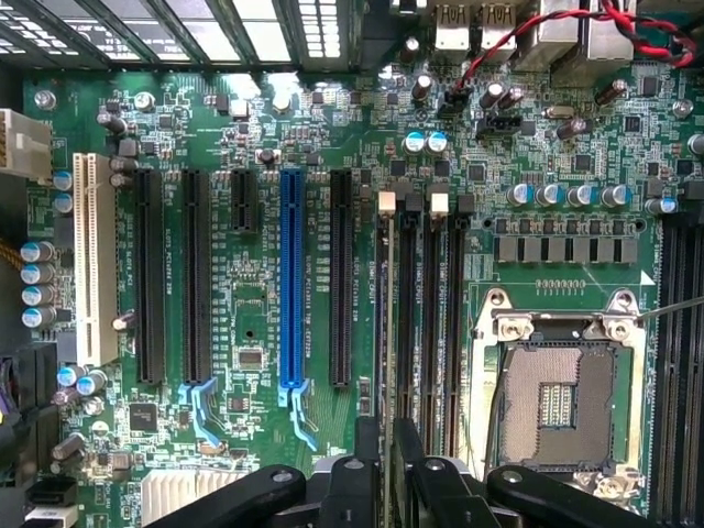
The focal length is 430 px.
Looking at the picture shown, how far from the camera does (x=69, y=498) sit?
0.189 metres

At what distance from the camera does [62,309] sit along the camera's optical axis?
18.6 cm

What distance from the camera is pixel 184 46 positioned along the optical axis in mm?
163

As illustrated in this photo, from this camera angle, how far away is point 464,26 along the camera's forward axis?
6.56 inches

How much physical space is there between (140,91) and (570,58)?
17.6cm

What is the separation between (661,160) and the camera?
0.185 m

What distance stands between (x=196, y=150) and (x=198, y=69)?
1.33 inches

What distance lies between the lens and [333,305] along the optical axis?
18.5cm

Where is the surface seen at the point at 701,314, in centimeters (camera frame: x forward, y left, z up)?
(18.6, -15.2, -2.0)

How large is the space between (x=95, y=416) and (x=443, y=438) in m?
0.155

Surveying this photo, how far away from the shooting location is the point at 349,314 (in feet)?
0.612

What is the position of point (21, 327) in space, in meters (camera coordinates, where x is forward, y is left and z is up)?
(0.184, 0.142, -0.025)

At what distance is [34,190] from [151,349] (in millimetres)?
85

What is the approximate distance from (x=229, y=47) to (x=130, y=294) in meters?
0.110

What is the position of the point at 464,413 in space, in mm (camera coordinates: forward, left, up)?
(190, -50, -63)

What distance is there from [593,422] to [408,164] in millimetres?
140

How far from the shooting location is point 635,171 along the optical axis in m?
0.186

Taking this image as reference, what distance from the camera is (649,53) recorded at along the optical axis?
88 mm
